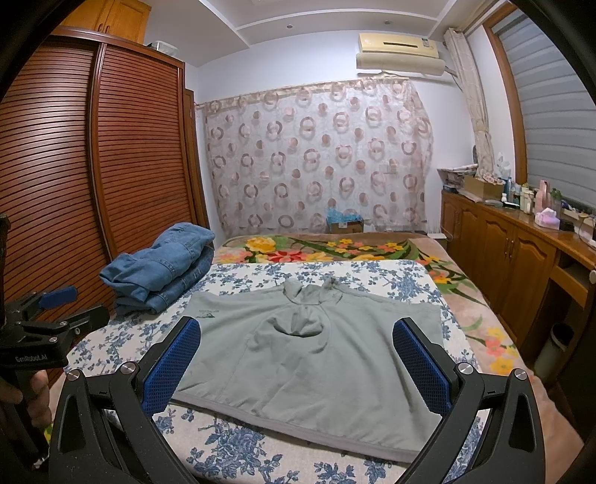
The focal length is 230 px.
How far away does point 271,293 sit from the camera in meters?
0.395

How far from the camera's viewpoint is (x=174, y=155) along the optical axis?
1.262m

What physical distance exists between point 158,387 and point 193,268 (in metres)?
0.425

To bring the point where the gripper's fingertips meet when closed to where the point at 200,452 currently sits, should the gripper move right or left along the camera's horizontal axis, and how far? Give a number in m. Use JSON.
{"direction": "left", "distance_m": 0.079}

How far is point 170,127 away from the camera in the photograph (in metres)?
1.175

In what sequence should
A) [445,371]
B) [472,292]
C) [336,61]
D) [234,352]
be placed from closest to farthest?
[445,371]
[234,352]
[472,292]
[336,61]

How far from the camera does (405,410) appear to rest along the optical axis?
16.2 cm

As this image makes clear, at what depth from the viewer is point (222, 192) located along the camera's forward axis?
8.000ft

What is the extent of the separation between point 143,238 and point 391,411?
1264 mm

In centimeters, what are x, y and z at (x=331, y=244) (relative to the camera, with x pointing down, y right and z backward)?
(-9.3, 23.3, -145.6)

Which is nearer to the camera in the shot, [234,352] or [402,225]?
[234,352]

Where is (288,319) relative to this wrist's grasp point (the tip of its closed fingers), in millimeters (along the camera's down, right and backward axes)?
(47, -9, -192)

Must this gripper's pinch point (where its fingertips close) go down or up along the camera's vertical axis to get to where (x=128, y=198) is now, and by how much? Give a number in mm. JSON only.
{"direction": "up", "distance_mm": 336}

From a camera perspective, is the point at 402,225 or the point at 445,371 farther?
the point at 402,225

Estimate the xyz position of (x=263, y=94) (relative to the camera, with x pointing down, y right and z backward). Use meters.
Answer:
(-1.672, -0.304, -1.975)

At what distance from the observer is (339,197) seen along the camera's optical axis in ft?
7.197

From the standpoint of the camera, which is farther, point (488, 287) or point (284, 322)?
point (488, 287)

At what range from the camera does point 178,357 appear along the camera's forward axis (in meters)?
0.086

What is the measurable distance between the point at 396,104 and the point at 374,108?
22.9 cm

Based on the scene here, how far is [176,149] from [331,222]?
4.724 feet

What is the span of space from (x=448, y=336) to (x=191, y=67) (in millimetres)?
3147

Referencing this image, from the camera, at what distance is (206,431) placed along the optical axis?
163 mm

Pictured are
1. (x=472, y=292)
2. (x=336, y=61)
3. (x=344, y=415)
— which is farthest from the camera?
(x=336, y=61)

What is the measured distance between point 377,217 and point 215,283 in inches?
78.96

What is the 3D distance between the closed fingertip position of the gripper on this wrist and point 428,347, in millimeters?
73

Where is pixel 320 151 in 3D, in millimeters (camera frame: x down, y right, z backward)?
(-1021, 259, -2080)

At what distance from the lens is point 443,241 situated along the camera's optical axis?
189.8cm
